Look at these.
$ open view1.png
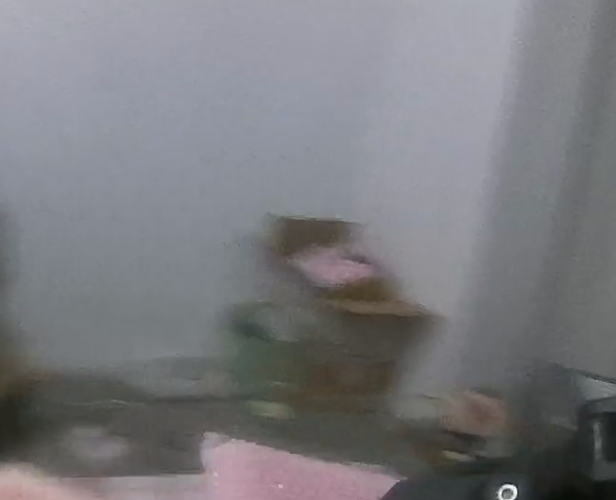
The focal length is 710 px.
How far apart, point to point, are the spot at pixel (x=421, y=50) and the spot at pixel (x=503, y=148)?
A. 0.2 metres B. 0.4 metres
B
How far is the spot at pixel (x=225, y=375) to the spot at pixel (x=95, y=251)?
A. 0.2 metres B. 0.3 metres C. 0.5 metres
C
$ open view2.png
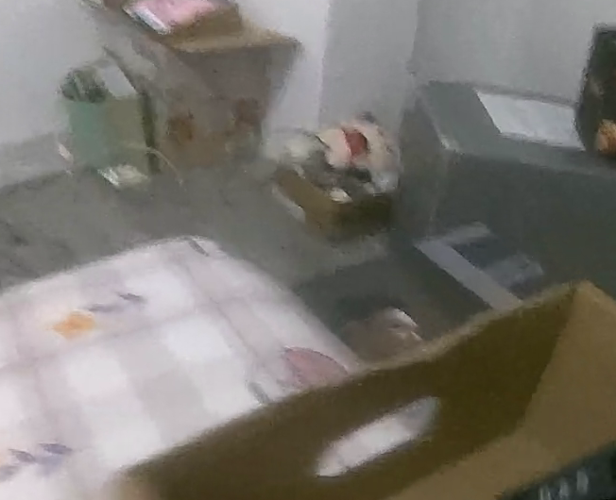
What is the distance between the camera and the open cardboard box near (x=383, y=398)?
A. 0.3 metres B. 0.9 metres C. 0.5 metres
A
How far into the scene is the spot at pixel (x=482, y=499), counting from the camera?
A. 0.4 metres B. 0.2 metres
A
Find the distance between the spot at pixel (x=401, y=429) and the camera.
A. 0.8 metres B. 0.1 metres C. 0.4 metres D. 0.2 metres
C
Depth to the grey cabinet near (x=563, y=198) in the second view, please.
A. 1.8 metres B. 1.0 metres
B
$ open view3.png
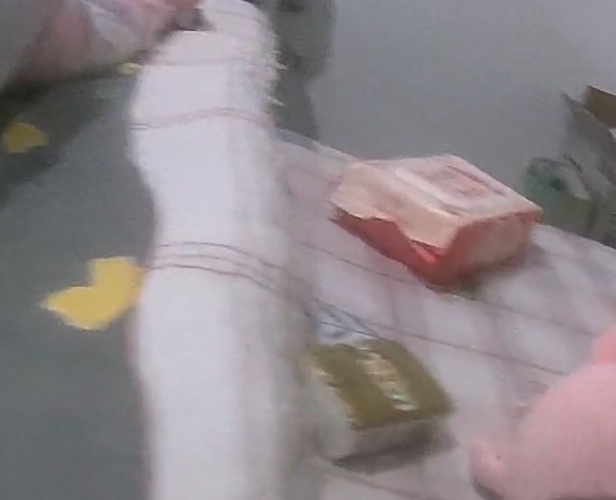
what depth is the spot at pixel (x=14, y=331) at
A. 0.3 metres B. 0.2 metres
A
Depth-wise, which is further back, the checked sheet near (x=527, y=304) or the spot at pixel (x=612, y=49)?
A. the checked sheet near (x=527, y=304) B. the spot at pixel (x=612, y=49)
B
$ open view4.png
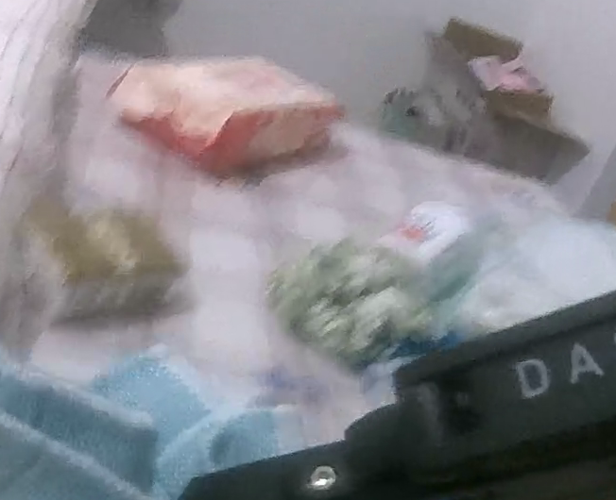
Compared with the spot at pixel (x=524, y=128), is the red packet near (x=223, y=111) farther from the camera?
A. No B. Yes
A
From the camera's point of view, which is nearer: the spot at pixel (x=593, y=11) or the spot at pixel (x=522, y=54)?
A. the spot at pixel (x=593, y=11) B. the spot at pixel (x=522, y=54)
A
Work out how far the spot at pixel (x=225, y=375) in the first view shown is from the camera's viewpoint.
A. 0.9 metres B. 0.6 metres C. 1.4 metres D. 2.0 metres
D
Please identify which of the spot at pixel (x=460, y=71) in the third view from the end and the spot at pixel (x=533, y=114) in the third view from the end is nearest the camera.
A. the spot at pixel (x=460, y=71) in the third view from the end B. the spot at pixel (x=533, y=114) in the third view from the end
B
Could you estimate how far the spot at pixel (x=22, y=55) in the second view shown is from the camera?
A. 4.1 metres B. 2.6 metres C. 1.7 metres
C
